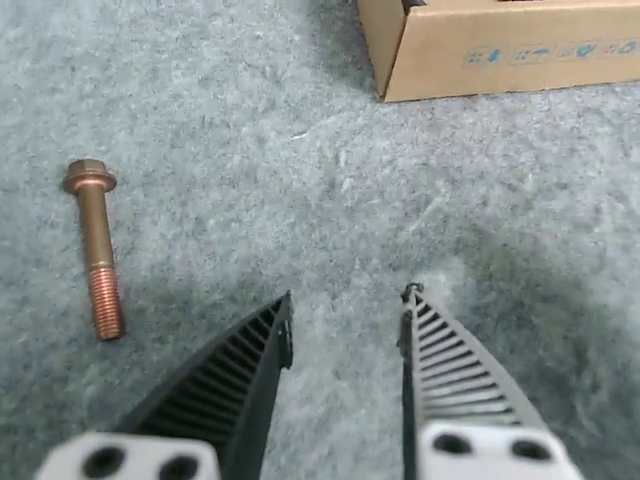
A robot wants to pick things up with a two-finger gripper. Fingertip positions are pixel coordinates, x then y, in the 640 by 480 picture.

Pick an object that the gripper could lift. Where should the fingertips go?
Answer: [[63, 231], [131, 215]]

